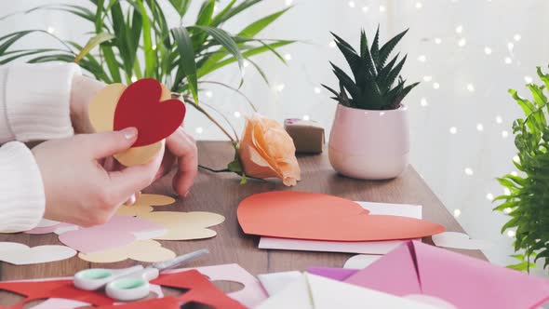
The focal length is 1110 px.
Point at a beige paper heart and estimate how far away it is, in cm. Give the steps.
Pixel: (132, 253)
Opposite edges: (78, 256), (171, 250)
Size in pixels = √((171 − 78)² + (256 − 250)²) = 93 px
Actual size ≈ 9.2 cm
Depth = focal length × actual size / size in pixels = 1110 × 9.2 / 93 = 109.8 cm
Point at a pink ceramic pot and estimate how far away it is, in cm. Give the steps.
Pixel: (369, 142)
Opposite edges: (328, 144), (408, 141)
Size in pixels = √((408 − 328)² + (144 − 141)²) = 80 px
Actual size ≈ 10.0 cm
Depth = focal length × actual size / size in pixels = 1110 × 10.0 / 80 = 138.8 cm
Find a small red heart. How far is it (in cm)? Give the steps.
Pixel: (148, 112)
Opposite edges: (118, 100), (180, 125)
Size in pixels = √((180 − 118)² + (125 − 100)²) = 67 px
Actual size ≈ 6.6 cm
Depth = focal length × actual size / size in pixels = 1110 × 6.6 / 67 = 109.3 cm
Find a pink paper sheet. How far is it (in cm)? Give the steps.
Pixel: (349, 245)
Opposite edges: (258, 247), (420, 217)
Size in pixels = √((420 − 258)² + (247 − 217)²) = 165 px
Actual size ≈ 16.9 cm
Depth = focal length × actual size / size in pixels = 1110 × 16.9 / 165 = 113.7 cm
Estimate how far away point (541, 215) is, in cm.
140.1
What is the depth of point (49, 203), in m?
1.088
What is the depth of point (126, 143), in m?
1.084
